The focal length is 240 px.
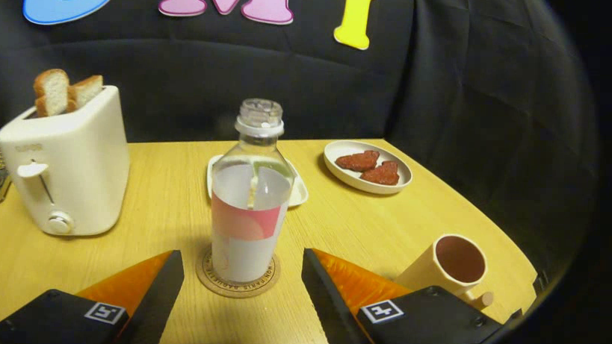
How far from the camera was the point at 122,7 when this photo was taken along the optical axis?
29.0 centimetres

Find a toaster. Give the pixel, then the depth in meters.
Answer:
(67, 171), 0.144 meters

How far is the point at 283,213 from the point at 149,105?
1.601 ft

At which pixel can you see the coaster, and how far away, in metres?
[237,283], 0.218 metres

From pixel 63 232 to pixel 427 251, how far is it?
0.389 metres

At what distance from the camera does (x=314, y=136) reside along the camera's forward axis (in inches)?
32.38

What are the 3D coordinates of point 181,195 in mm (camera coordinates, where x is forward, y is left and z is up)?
(327, 182, -43)

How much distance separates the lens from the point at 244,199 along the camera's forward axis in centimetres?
15.5

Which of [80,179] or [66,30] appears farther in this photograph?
[66,30]

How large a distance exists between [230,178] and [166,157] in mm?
339

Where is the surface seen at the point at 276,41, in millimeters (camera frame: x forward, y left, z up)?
(556, 60, 392)

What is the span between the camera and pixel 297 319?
0.201m

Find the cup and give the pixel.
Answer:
(454,266)

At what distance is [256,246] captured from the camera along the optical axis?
185 millimetres

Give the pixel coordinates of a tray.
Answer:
[297,190]

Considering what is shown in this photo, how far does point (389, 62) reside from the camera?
86.0 cm

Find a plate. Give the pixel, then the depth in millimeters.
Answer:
[386, 188], 447 millimeters

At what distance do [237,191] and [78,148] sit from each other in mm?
156

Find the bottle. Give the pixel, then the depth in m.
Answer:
[251,198], 0.155 m

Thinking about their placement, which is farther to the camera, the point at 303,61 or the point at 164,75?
the point at 303,61

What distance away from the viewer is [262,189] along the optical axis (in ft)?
0.510

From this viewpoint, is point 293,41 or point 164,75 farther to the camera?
point 293,41

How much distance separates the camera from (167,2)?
345 millimetres
